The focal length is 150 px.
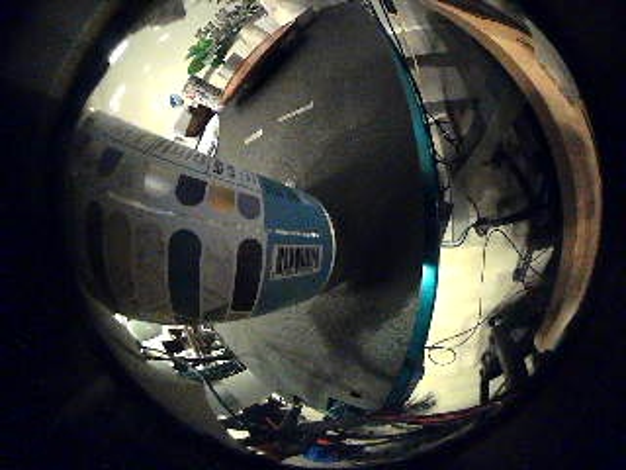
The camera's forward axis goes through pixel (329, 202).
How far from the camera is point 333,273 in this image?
0.080m

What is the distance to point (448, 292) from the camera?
22.53 inches

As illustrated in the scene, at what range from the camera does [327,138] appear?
101 mm

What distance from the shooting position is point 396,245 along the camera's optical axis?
6.6 centimetres

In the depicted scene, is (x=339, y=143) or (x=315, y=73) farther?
(x=315, y=73)

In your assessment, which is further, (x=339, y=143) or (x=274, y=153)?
(x=274, y=153)

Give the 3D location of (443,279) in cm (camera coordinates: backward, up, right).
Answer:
(-60.9, -43.0, 58.2)

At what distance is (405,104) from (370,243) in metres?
0.083

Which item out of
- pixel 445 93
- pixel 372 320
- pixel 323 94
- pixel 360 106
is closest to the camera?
pixel 372 320

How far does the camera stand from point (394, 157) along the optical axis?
7.4 cm

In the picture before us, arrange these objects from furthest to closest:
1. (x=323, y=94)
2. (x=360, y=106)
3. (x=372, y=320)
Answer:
(x=323, y=94) → (x=360, y=106) → (x=372, y=320)

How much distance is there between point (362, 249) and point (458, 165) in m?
0.893

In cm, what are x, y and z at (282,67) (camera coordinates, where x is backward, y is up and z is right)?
(-18.5, 21.7, -8.5)

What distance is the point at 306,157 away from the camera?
108 millimetres

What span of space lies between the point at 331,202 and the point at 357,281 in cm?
4.7

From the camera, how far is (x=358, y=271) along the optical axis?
73 millimetres

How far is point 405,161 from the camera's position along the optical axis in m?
0.071

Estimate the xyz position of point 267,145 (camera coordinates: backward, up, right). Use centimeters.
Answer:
(-14.3, 5.6, -7.1)

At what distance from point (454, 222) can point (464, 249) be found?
6.33 inches

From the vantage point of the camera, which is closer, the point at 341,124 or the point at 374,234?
the point at 374,234

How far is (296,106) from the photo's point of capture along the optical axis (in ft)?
0.428

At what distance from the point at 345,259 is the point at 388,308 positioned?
0.035 meters
